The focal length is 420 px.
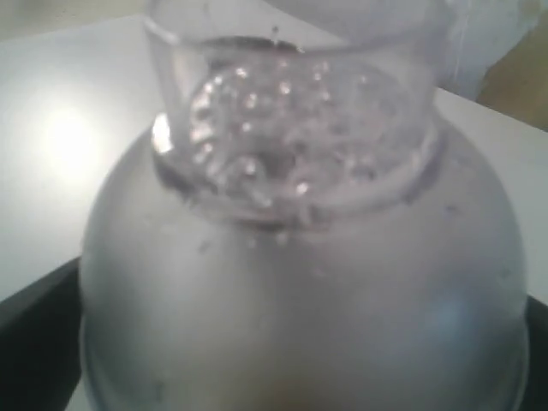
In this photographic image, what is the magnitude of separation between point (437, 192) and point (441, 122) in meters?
0.124

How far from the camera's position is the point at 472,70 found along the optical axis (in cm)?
52.1

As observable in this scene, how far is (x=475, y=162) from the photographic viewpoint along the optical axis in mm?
390

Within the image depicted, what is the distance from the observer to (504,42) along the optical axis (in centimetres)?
48.4

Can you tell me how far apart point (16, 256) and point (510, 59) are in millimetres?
531

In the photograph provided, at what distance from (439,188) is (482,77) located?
0.233 metres

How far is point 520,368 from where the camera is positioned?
3.51 inches

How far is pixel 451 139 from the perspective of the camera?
425mm

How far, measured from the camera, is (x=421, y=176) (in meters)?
0.379

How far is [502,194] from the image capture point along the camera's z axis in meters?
0.352

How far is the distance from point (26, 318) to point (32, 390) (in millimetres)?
16

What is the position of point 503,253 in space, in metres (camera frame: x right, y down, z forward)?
(0.163, 0.048, 0.301)

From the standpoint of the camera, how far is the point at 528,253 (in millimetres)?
299

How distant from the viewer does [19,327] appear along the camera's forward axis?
0.082m

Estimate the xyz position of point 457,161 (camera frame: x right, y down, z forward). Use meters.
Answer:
(0.171, -0.023, 0.394)

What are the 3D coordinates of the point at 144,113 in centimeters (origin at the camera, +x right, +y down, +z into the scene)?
(-15.4, -8.7, 50.5)
